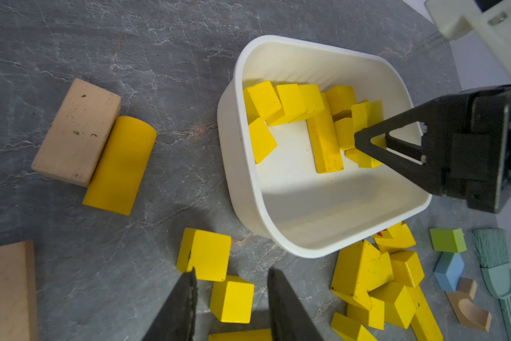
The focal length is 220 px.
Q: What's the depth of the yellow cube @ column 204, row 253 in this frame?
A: Approximately 6.1 in
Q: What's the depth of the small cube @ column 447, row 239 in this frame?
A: Approximately 12.8 in
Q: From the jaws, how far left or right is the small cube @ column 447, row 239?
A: 12.7 in to the right
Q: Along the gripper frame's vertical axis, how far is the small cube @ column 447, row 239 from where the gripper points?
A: 6.3 in down
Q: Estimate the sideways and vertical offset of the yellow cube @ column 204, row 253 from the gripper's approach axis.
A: 0.7 in to the left; 1.5 in down
